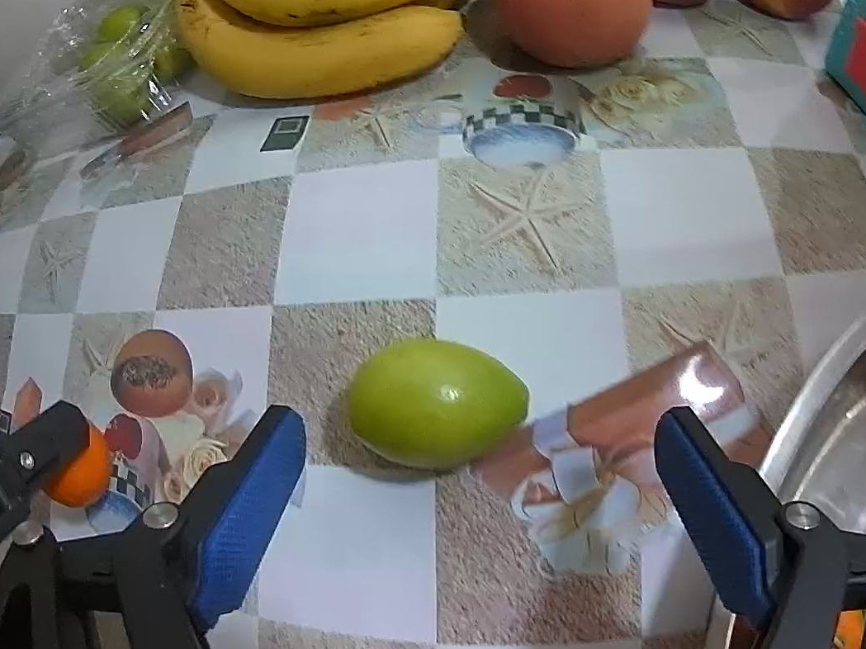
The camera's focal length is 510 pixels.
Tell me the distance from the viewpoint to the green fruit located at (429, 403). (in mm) 136
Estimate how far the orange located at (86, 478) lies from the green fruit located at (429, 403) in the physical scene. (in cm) 12.8
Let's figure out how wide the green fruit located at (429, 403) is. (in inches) 1.9
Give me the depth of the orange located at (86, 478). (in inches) 5.0
